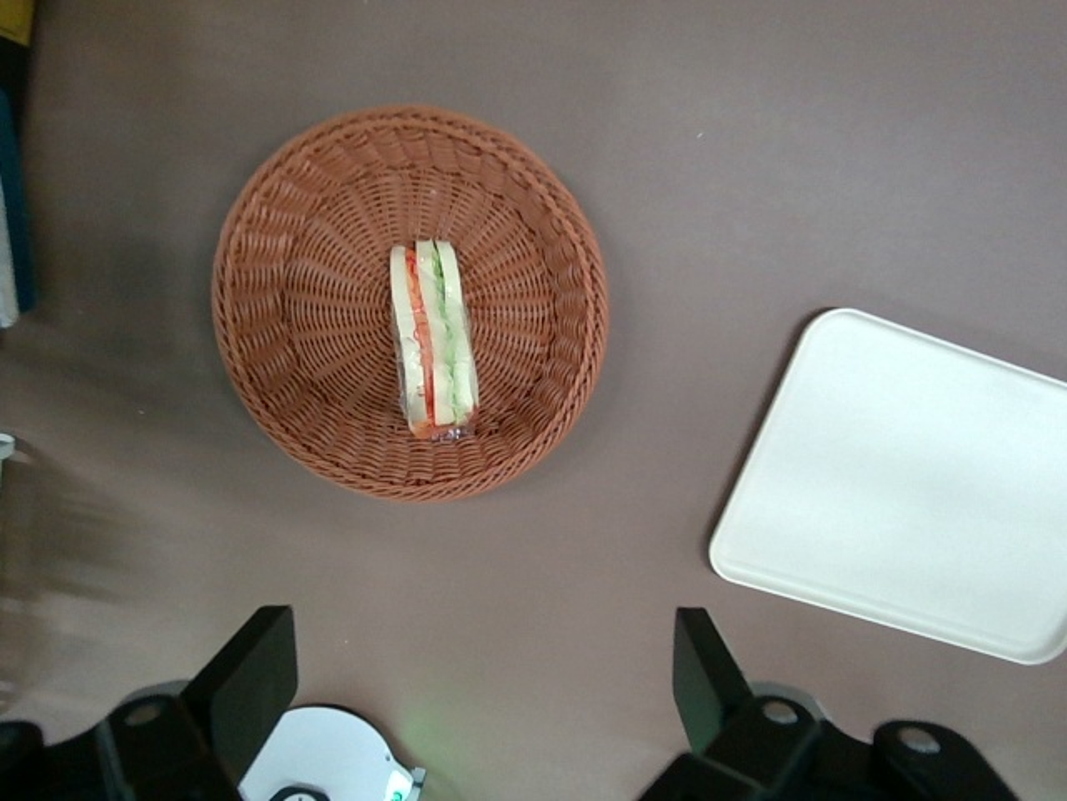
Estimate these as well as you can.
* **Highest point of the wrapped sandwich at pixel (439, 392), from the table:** 13 centimeters.
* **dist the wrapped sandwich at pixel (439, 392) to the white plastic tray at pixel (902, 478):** 43 centimeters.
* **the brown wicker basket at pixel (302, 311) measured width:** 29 centimeters.
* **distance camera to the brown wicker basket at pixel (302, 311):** 52 centimeters.
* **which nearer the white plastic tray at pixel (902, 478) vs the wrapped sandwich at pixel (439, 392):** The wrapped sandwich.
